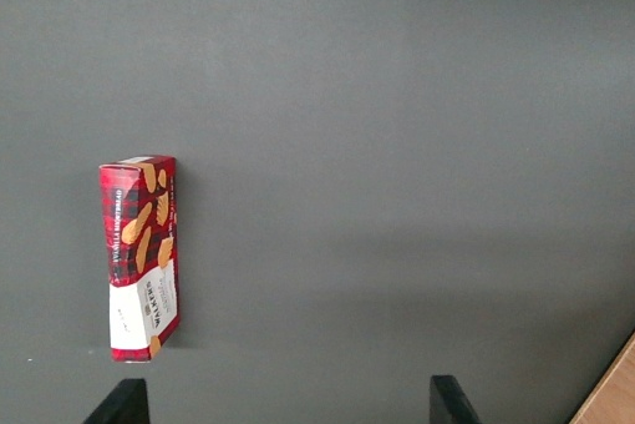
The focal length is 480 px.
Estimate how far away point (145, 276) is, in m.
0.480
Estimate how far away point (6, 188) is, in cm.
53.3
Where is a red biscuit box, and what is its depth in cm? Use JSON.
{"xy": [138, 201], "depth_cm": 45.3}
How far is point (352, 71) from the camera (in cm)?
51.5
